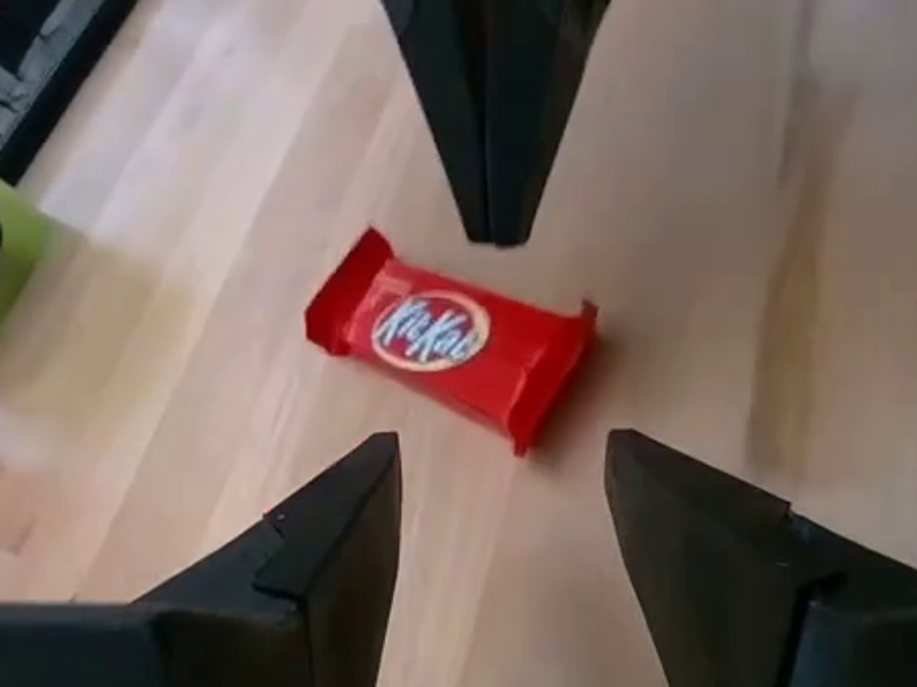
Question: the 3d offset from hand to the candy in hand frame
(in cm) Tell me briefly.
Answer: 0.1 centimeters to the left, 0.3 centimeters up and 5.1 centimeters forward to reach the candy.

